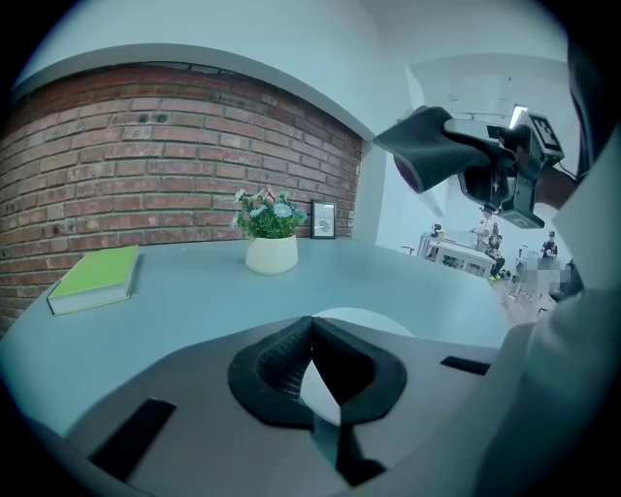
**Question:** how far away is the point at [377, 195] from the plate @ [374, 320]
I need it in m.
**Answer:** Close to 0.866 m.

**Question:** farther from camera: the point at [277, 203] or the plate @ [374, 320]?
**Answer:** The point at [277, 203] lies farther out.

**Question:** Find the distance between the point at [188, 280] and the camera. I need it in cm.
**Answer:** I'd estimate 23.5 cm.

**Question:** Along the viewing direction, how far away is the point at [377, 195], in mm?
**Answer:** 853 mm or so.

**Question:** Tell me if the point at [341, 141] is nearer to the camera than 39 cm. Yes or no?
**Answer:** no

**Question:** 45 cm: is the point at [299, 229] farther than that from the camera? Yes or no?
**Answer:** yes

